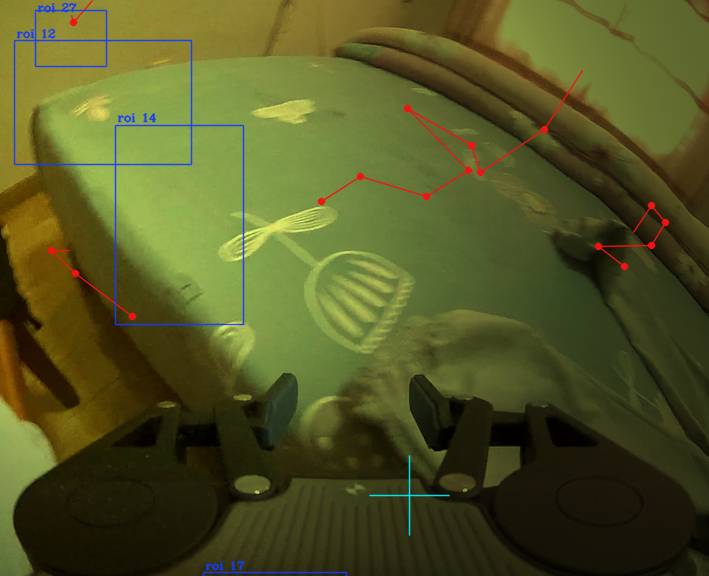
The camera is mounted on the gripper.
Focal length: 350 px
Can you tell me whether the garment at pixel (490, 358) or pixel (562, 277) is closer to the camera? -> garment at pixel (490, 358)
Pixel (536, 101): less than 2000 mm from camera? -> yes
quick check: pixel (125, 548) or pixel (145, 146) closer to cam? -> pixel (125, 548)
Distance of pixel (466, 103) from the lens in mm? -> 941
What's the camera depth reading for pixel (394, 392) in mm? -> 189
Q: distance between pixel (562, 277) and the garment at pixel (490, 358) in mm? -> 273
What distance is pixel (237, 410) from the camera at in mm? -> 93
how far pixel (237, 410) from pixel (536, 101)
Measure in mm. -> 1141
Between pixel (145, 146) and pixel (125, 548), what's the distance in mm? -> 415
